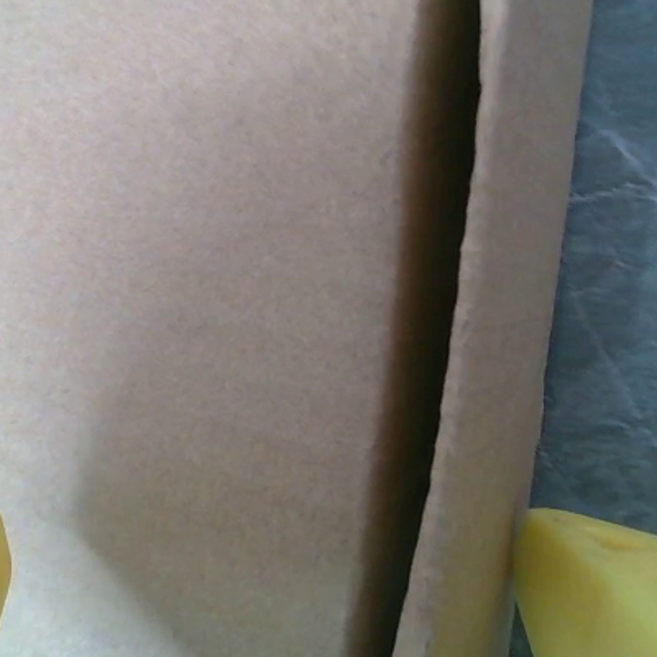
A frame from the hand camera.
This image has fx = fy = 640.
**Should the hand be moved left or right to match up with the lid at (105, 273)? Reply in plain English.**
I'm going with left.

**In the image, to point at the lid at (105, 273), up or down for the end effector? Reply in plain English.**
Move up in the image.

**What is the projected distance from the fingertips to the lid at (105, 273) along the approach direction in mm? Reply in plain English.**
34 millimetres in the pointing direction.

